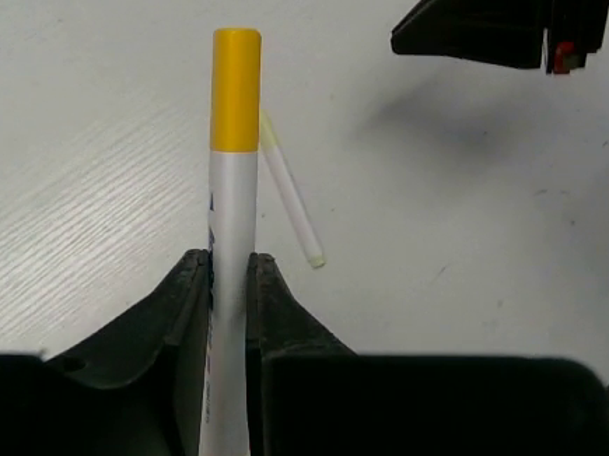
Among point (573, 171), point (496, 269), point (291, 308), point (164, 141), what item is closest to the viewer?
point (291, 308)

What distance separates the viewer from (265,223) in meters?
0.400

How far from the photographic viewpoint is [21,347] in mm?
340

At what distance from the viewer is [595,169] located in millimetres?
494

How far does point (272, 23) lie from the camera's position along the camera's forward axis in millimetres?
431

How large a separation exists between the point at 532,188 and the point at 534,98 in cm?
8.1

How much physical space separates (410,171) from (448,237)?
0.193ft

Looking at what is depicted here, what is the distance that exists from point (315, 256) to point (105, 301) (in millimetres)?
151

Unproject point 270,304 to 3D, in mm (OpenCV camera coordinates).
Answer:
(-6, 14, 104)

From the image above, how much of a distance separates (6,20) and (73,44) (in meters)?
0.051

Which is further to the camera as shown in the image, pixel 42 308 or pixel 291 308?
pixel 42 308

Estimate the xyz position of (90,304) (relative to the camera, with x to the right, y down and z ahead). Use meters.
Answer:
(-0.143, 0.051, 0.356)

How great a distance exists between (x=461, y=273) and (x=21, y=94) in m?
0.352

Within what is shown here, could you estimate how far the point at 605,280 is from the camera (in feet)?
1.563

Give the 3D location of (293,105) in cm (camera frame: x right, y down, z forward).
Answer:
(-0.9, -9.5, 42.3)

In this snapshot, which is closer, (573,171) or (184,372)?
(184,372)

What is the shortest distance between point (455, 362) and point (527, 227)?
461 mm

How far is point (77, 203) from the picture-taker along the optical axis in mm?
365

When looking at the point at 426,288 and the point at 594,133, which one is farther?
the point at 594,133

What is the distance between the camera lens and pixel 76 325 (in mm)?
352

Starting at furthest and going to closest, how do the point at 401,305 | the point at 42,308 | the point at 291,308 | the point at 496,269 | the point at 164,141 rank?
the point at 496,269
the point at 401,305
the point at 164,141
the point at 42,308
the point at 291,308

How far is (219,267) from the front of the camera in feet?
0.470

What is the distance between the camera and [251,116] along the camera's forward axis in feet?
0.455
